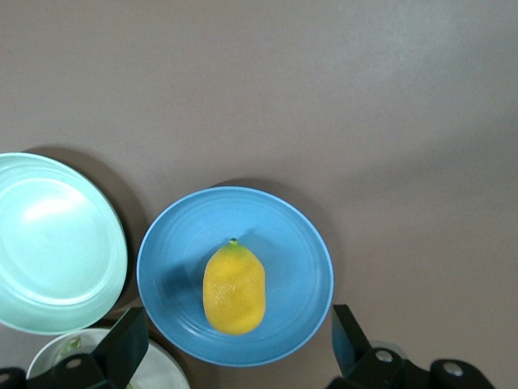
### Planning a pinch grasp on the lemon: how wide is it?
about 5.7 cm

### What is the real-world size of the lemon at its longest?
about 8.8 cm

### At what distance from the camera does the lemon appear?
about 27.3 cm

